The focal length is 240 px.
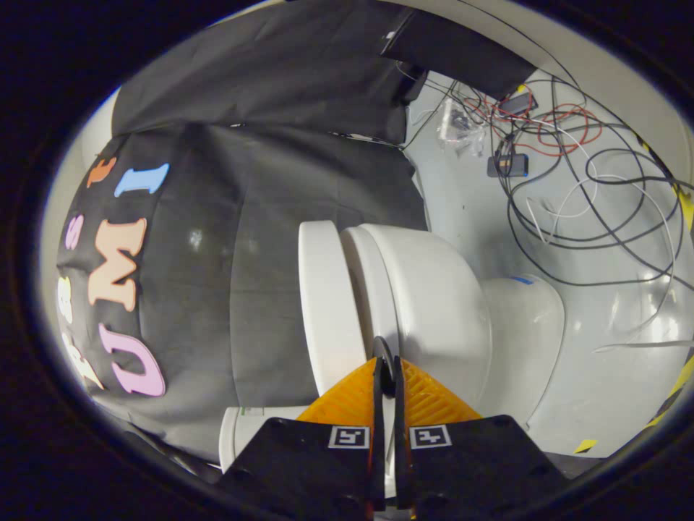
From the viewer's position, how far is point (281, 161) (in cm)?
72.9

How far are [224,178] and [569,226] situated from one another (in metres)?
0.917

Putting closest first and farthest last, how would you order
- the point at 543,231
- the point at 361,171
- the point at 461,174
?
the point at 543,231 < the point at 461,174 < the point at 361,171

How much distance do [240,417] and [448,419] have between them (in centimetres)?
47.8

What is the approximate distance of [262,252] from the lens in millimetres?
659

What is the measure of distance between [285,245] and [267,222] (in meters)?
0.102

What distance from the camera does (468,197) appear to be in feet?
1.669

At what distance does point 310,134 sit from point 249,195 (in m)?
0.358

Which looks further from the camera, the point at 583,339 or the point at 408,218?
the point at 408,218

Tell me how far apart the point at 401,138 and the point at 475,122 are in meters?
0.461

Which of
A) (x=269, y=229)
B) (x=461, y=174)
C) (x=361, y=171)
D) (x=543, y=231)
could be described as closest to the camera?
(x=543, y=231)

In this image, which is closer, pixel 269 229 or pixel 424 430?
pixel 424 430

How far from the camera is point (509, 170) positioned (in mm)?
351

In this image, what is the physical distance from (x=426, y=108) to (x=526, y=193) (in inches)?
23.89

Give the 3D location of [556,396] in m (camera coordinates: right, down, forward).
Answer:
(0.343, 0.274, 0.215)

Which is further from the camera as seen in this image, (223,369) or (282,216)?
(282,216)

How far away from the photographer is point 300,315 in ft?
2.081

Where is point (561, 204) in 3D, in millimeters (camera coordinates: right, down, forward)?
(337, -113, 256)

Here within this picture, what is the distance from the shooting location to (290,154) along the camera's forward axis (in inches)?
28.83

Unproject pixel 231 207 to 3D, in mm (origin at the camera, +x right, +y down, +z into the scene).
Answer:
(-370, -190, 669)

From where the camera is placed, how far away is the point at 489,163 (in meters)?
0.412

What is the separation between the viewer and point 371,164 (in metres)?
0.814

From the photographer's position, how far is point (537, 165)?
29.1 cm
